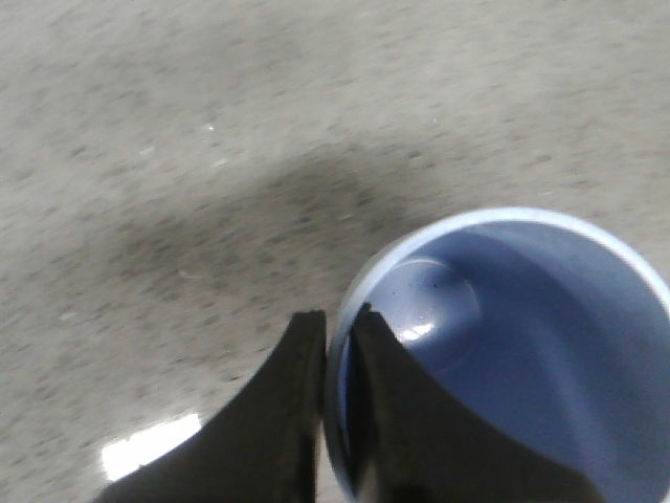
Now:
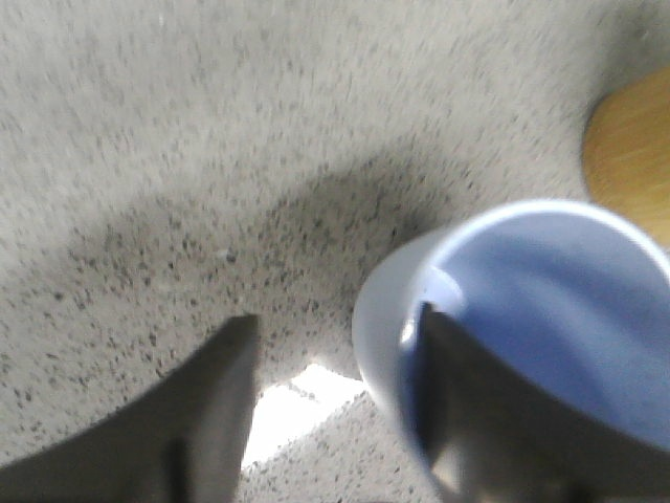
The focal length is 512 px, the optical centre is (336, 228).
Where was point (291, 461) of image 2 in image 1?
hidden
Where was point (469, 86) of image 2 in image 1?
out of view
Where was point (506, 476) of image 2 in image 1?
on the gripper
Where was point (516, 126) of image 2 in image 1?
out of view
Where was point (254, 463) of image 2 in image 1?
hidden
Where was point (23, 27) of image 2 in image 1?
out of view
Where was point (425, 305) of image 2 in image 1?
on the gripper
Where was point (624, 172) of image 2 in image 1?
out of view
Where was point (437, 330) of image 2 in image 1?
on the gripper
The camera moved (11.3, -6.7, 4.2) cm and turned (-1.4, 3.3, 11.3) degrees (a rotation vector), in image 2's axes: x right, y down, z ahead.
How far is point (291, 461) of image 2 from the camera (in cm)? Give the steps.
Match in image 1: hidden, so can't triangulate
Estimated depth ≈ 20.5 cm
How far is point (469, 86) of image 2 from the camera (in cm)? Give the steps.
Match in image 1: out of view, so can't triangulate
Estimated depth ≈ 23.5 cm
